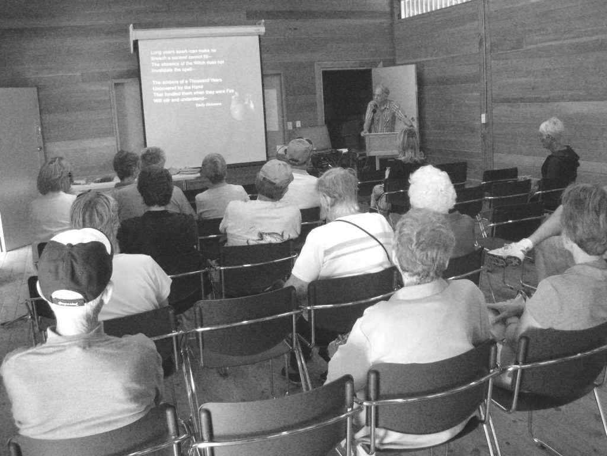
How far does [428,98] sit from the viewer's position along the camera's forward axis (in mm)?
10102

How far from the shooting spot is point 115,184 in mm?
6602

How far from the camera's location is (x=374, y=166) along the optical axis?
992 centimetres

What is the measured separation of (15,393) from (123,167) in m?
3.73

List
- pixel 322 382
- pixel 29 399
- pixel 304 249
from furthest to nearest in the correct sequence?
1. pixel 322 382
2. pixel 304 249
3. pixel 29 399

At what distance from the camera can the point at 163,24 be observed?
8.98 m

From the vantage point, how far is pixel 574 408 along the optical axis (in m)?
3.02

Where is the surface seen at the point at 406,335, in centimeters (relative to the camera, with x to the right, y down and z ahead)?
(33, 34, 186)

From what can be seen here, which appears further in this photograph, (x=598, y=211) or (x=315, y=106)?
(x=315, y=106)

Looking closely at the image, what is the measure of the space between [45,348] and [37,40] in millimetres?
7988

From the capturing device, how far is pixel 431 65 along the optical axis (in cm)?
985

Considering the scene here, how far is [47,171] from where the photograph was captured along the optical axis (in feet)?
14.4

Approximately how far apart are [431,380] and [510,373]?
55 centimetres

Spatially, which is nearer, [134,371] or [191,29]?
[134,371]

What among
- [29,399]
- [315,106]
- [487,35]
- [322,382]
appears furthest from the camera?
[315,106]

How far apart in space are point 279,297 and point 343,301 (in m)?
0.34

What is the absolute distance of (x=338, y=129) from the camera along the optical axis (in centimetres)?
1177

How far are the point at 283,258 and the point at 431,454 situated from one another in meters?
1.44

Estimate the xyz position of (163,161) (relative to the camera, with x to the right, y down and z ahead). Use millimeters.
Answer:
(-1284, -608, 5359)

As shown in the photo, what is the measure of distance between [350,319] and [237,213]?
121cm

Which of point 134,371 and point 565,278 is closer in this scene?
point 134,371

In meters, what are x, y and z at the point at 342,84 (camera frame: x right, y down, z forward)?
(0.79, -2.88, 11.70)

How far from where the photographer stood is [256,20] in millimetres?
9570
